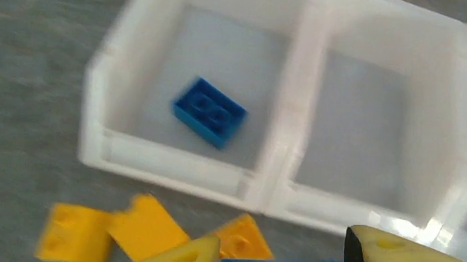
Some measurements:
Input: To sit in the horizontal centre of the image, should the yellow brick near column 145, row 231 move right or left?
[a] left
[b] right
Output: b
Input: Is the blue lego near column 205, row 109 narrow enough to fit between gripper fingers that open to 10 millimeters?
[a] No
[b] Yes
Output: a
Input: To place the yellow brick near column 145, row 231 at the blue lego near column 205, row 109, would a person move it down or up in the picture?
[a] down
[b] up
Output: b
